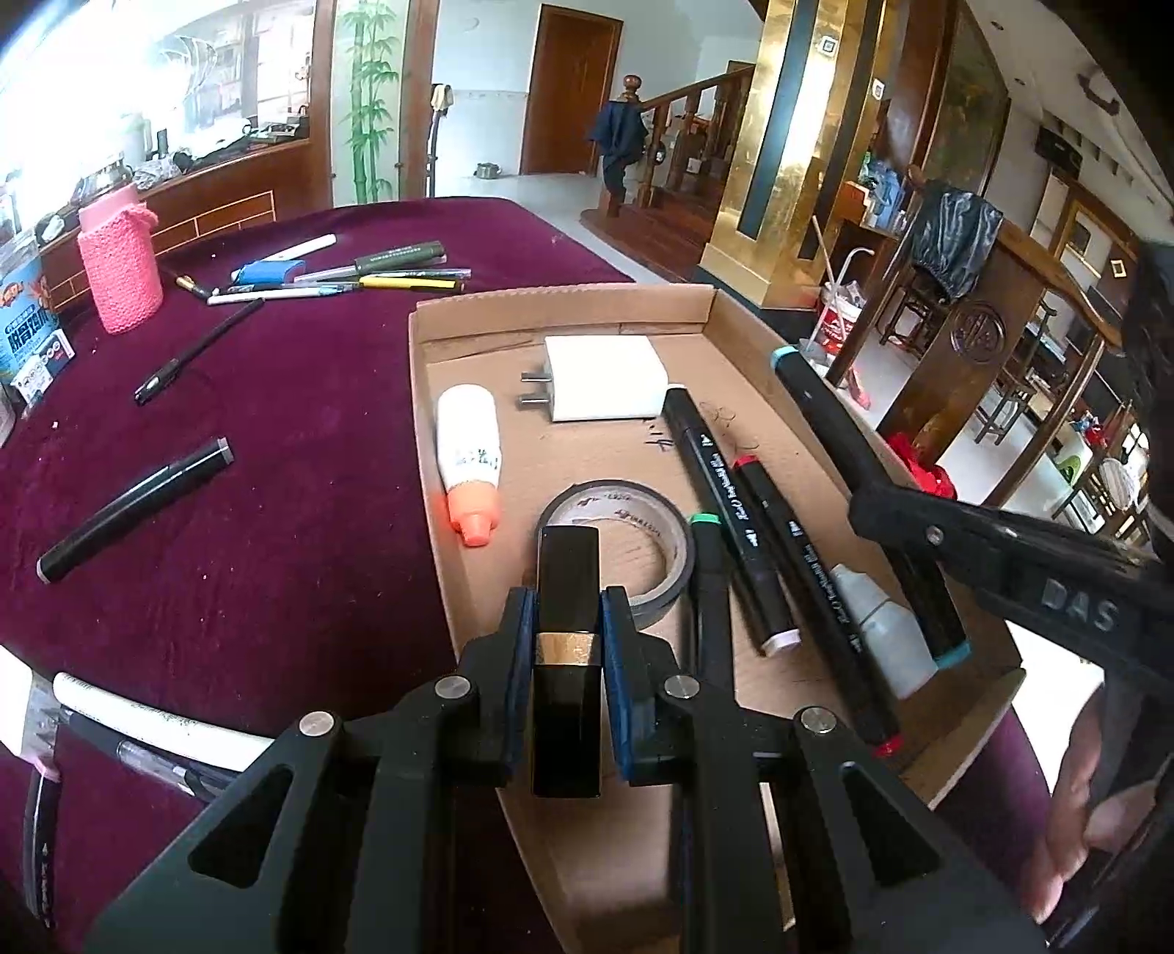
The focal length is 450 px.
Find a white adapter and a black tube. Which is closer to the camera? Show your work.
White adapter: at (593, 376), depth ≈ 21.0 cm
Black tube: at (772, 624), depth ≈ 14.2 cm
Comparison: 14.2 < 21.0
Answer: black tube
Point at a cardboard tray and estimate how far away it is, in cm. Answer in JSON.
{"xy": [596, 859], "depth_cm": 10.1}
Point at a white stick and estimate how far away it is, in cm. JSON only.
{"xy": [218, 746], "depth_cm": 9.4}
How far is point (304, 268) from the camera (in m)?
0.332
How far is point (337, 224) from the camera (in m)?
0.420
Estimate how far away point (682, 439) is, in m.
0.209
